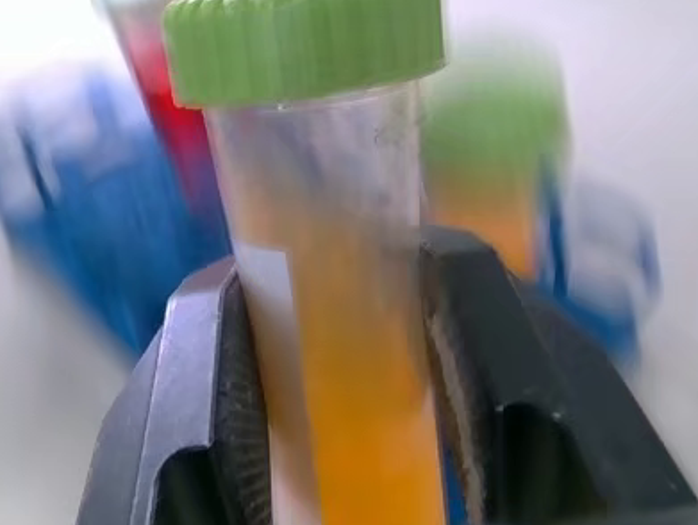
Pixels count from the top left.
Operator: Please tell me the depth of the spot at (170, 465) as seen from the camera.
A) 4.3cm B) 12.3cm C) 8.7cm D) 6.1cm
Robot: D
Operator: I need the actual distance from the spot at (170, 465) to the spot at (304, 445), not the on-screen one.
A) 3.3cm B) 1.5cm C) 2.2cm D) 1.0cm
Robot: A
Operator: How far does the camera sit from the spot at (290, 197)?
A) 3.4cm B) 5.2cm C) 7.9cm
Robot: C
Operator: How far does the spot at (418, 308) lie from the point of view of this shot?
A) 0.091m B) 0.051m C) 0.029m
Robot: A
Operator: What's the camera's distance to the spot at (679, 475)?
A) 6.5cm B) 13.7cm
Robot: A
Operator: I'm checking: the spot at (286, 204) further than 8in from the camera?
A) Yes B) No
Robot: B
